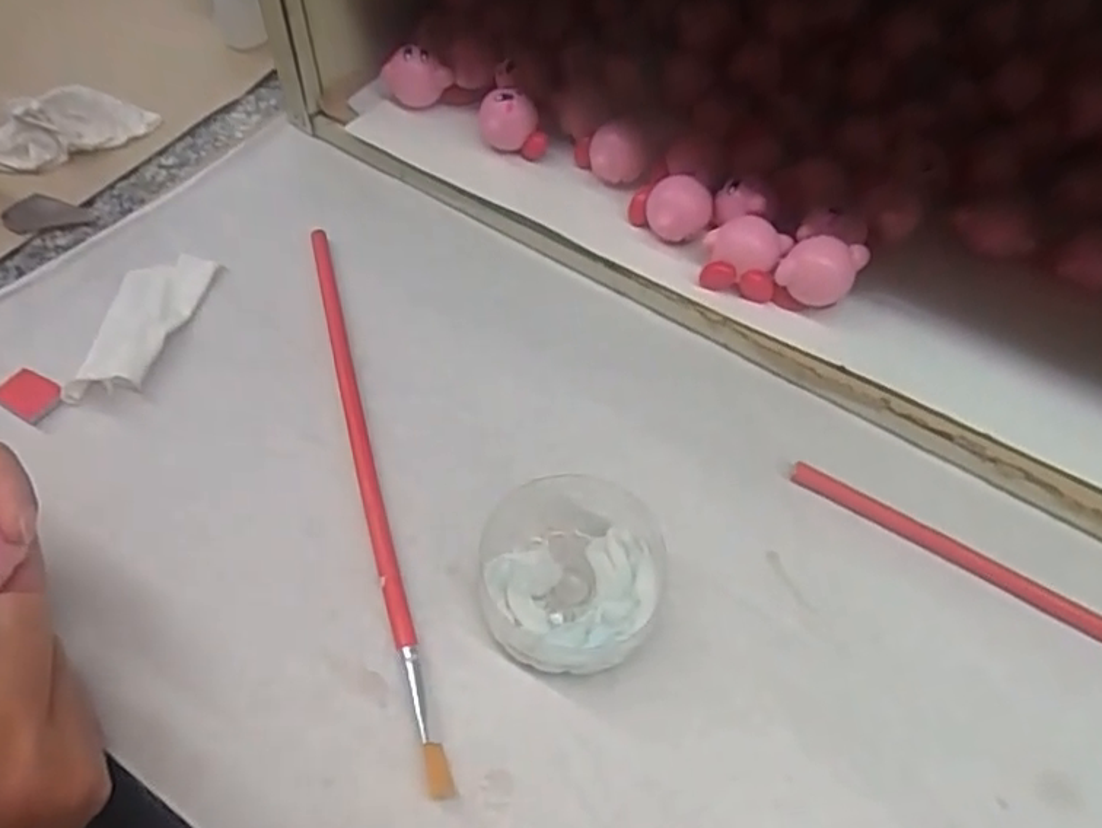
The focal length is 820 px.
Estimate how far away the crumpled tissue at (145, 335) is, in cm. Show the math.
Edge pixels: (65, 402), (219, 263)
Physical span ≈ 9.1 cm
Apparent span = √((219 - 65)² + (402 - 263)²) = 207 px
Distance from the camera = focal length × physical span / apparent span = 820 × 9.1 / 207 = 36.0 cm
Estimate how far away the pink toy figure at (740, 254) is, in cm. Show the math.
Edge pixels: (703, 239), (780, 260)
Physical span ≈ 3.6 cm
Apparent span = √((780 - 703)² + (260 - 239)²) = 80 px
Distance from the camera = focal length × physical span / apparent span = 820 × 3.6 / 80 = 36.9 cm
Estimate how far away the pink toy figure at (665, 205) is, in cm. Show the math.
Edge pixels: (628, 210), (713, 210)
Physical span ≈ 3.9 cm
Apparent span = 713 - 628 = 85 px
Distance from the camera = focal length × physical span / apparent span = 820 × 3.9 / 85 = 37.6 cm
